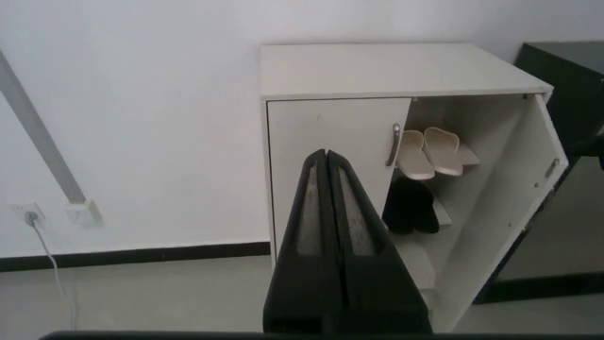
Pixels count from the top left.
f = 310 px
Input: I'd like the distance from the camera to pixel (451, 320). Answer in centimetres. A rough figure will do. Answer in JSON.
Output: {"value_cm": 97}
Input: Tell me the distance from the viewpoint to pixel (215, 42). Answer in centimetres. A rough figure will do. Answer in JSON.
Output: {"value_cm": 76}
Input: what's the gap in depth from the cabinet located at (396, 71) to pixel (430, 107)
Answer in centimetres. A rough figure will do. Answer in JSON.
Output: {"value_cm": 31}
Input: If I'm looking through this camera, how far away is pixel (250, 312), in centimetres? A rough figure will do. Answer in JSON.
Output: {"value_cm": 109}
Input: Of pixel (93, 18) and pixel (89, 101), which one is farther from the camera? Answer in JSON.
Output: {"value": "pixel (89, 101)"}
